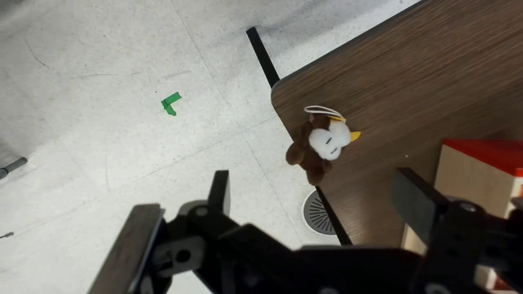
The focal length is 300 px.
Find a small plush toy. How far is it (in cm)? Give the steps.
Pixel: (325, 136)
Edges: (296, 164), (339, 113)
Size in the image = √((339 - 296)² + (164 - 113)²) = 67 px
Real size ≈ 6.5 cm
Distance from the camera = focal length × real size / size in the image = 300 × 6.5 / 67 = 29.1 cm
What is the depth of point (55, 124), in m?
1.053
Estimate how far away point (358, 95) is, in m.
0.287
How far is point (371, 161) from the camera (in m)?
0.310
